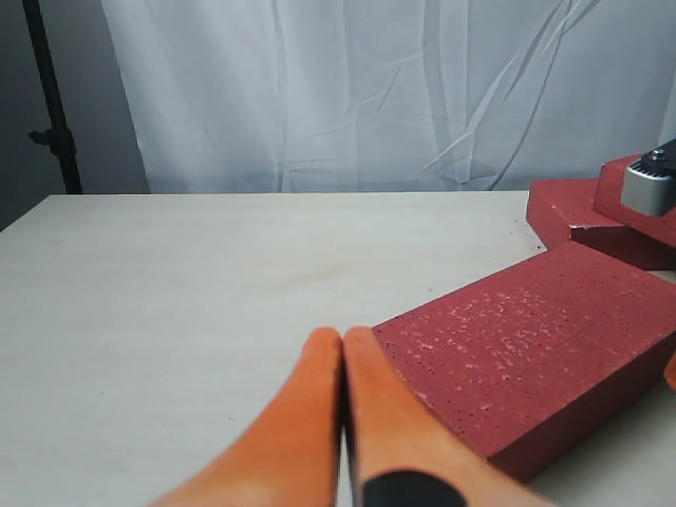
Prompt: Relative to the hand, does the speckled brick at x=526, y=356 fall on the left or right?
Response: right

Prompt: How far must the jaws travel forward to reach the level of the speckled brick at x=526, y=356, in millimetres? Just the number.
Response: 182

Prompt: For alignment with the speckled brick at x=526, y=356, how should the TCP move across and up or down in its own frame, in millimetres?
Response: right by 119 / down by 120

